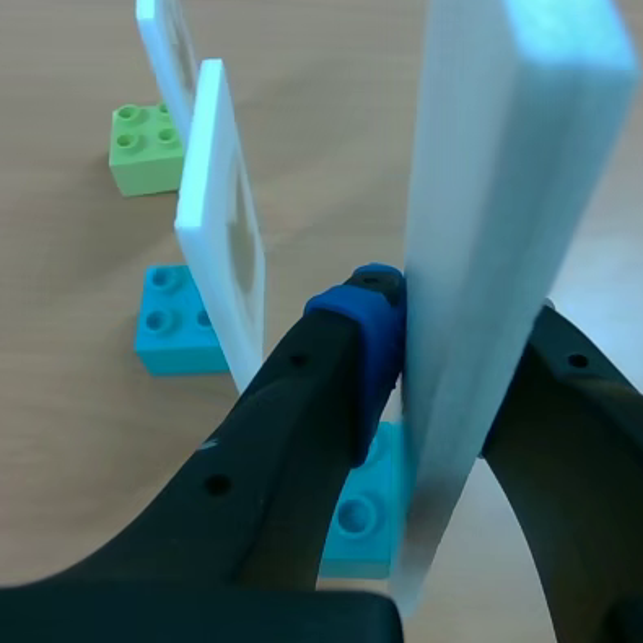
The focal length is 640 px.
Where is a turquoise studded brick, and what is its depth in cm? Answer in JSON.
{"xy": [373, 505], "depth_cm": 15.4}
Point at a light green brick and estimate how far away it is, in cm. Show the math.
Location: (145, 150)
Edges: (145, 106), (145, 194)
Span in pixels = 194 - 106 = 88 px
Actual span ≈ 3.4 cm
Depth = focal length · actual span / span in pixels = 640 · 3.4 / 88 = 24.7 cm
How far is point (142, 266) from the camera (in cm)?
23.4
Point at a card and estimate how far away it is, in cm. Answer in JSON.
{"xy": [511, 173], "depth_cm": 5.2}
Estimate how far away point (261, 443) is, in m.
0.075
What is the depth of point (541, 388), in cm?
9.2
